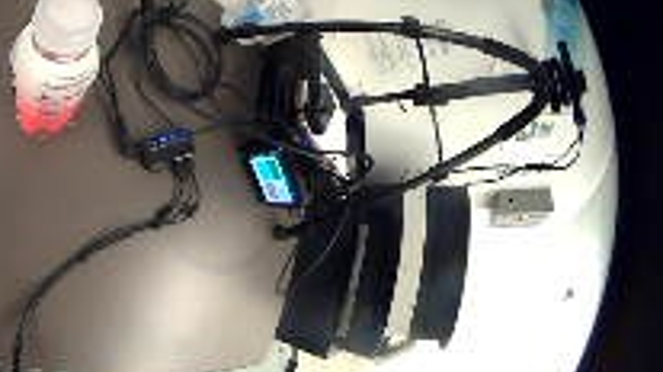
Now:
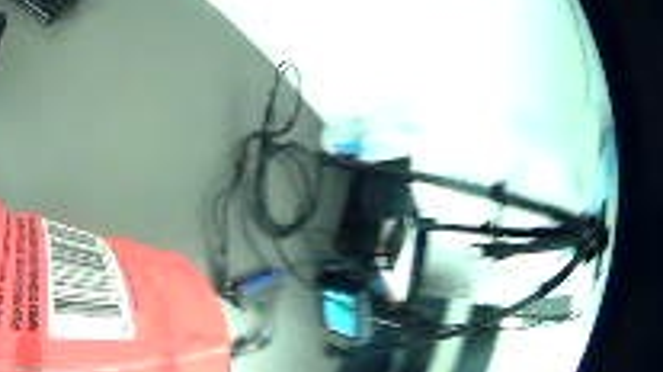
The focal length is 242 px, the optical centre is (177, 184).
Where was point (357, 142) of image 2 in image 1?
[256, 11]
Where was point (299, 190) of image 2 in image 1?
[198, 59]
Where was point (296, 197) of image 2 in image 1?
[195, 64]
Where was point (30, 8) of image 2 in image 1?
out of view
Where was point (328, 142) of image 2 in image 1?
[228, 18]
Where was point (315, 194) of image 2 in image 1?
[222, 65]
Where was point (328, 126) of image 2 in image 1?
[227, 6]
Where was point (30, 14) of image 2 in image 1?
out of view
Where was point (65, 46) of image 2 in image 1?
out of view
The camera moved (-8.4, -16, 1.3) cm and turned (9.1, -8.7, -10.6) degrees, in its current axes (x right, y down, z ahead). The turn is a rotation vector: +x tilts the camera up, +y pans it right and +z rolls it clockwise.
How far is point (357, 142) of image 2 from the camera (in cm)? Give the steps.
Same point in image 1: (256, 11)
Lens distortion: too large to triangulate
Estimated depth: about 41.6 cm
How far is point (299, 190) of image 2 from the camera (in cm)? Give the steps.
Same point in image 1: (198, 59)
Lens distortion: too large to triangulate
Estimated depth: about 43.2 cm
